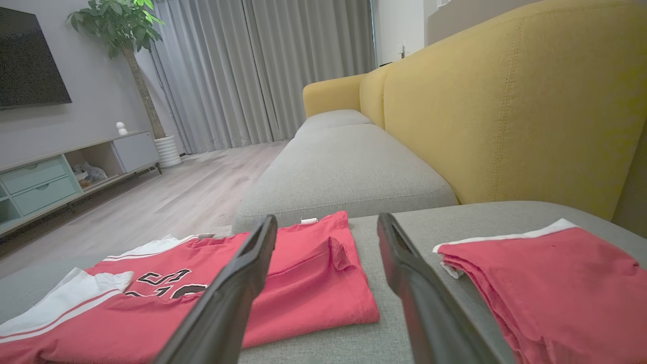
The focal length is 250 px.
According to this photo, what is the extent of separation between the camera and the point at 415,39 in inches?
65.00

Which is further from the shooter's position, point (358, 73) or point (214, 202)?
point (358, 73)

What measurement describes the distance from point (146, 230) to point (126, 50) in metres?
2.396

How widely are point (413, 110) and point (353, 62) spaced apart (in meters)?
2.772

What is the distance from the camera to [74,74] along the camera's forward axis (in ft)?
7.202

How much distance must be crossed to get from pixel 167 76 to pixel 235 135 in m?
1.168

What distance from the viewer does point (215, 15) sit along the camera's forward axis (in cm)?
306.1

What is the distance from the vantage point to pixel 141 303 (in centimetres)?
26.1

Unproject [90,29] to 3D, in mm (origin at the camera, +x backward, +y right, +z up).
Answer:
(-2328, -2335, 1712)

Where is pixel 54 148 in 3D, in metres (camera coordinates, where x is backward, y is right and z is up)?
(-1.972, -2.265, 0.442)

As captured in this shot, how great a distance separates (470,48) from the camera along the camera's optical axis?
52.6 cm

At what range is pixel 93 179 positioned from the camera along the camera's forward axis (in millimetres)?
2136

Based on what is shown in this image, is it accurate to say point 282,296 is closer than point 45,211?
Yes

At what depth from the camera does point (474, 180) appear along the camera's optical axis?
1.783ft

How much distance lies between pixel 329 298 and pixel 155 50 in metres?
4.288

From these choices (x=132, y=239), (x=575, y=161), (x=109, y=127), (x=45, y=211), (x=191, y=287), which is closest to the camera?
(x=191, y=287)

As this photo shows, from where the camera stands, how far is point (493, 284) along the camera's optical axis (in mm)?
183

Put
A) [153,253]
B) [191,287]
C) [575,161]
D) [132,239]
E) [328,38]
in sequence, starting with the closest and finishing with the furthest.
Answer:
[191,287] → [153,253] → [575,161] → [132,239] → [328,38]

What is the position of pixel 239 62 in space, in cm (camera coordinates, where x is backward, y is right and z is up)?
(-327.1, -112.7, 183.7)

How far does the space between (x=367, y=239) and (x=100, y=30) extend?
3.522m

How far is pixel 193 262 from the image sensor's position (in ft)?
1.117

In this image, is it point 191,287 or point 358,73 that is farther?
point 358,73

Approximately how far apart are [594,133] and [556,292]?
456 millimetres
